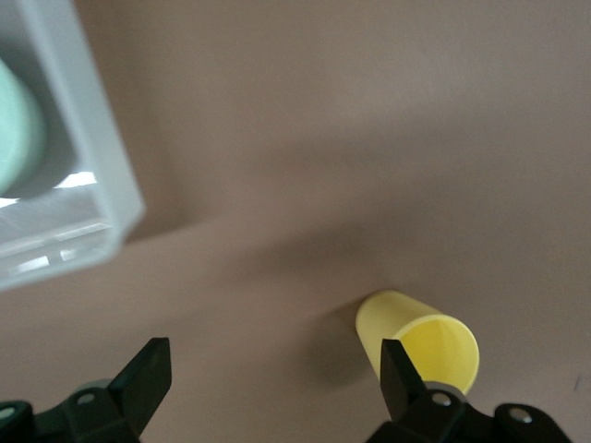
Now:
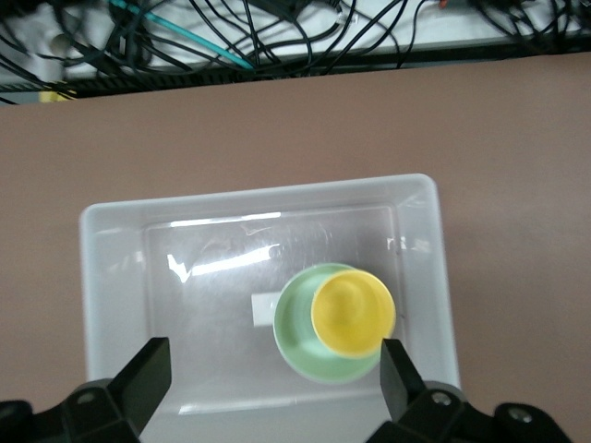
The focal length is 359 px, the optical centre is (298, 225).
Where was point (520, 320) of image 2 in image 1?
[278, 88]
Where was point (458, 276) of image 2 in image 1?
[176, 31]
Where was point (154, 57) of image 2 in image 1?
out of view
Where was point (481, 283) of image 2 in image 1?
[213, 39]
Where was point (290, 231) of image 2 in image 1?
out of view
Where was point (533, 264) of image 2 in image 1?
[287, 0]
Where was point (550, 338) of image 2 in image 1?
[323, 107]
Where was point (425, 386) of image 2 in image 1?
on the gripper
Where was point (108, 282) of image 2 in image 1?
out of view
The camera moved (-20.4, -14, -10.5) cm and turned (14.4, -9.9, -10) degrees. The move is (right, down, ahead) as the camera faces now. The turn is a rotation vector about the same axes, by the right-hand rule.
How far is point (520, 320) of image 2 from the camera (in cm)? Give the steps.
Match in image 1: (278, 88)
Lens distortion: small
Without the rotation = (278, 88) rotated by (-14.4, 9.9, 10) degrees = (355, 187)
Shift in x = 355 − 520 = -165 px
Pixels from centre = 355 − 298 = 57 px
Depth = (focal length × move right − pixels from centre × move ahead) / shift = (359 × (-20.4) − 57 × (-10.5)) / (-165) = (-7323.6 − (-598.5)) / (-165) = -6725.1 / (-165) = 40.8 cm
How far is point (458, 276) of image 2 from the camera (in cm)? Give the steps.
Match in image 1: (176, 31)
Lens distortion: small
Without the rotation = (176, 31) rotated by (-14.4, 9.9, 10) degrees = (273, 129)
Shift in x = 273 − 458 = -185 px
Pixels from centre = 273 − 298 = -25 px
Depth = (focal length × move right − pixels from centre × move ahead) / shift = (359 × (-20.4) − (-25) × (-10.5)) / (-185) = (-7323.6 − 262.5) / (-185) = -7586.1 / (-185) = 41.0 cm
